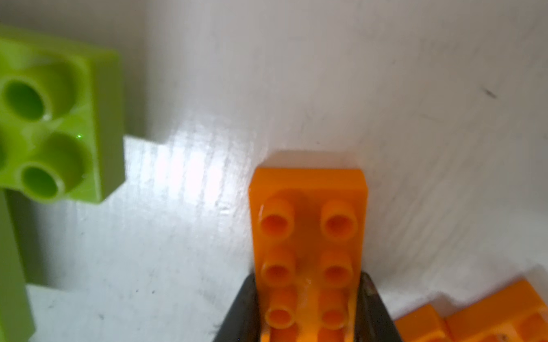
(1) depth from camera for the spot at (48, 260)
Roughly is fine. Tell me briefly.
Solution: About 11 cm from the camera.
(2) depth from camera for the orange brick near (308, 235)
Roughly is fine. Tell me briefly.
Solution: About 8 cm from the camera.
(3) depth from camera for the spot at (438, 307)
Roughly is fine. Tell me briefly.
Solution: About 11 cm from the camera.
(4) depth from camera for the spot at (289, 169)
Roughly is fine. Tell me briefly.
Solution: About 8 cm from the camera.
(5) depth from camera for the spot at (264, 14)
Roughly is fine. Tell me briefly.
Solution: About 7 cm from the camera.
